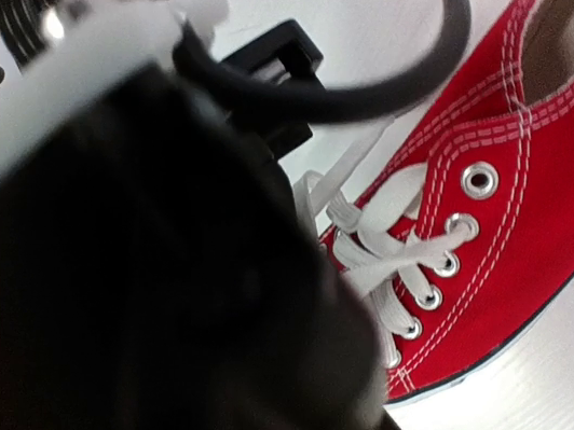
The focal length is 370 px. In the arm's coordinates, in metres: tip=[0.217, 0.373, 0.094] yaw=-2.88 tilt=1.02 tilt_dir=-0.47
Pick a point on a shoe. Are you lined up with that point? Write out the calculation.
Shoe: pixel (481, 218)
Spot straight below the gripper: (417, 320)
Offset right in the image ~ 0.048 m
Offset up in the image ~ 0.042 m
Image right, in the arm's axes = (cos(yaw), sin(yaw)) = (cos(-2.88), sin(-2.88)) = (-0.966, -0.259)
Image up, in the arm's axes = (-sin(yaw), cos(yaw)) = (0.259, -0.966)
Move = offset right * image right + offset up * image up = 0.048 * (-0.966, -0.259) + 0.042 * (0.259, -0.966) = (-0.035, -0.053) m
New position = tip + move = (0.217, 0.373) + (-0.035, -0.053) = (0.182, 0.320) m
Length of the move = sqrt((-0.035)**2 + (-0.053)**2) = 0.064 m
Lined up (within 0.02 m)? 0.064 >= 0.02, so no
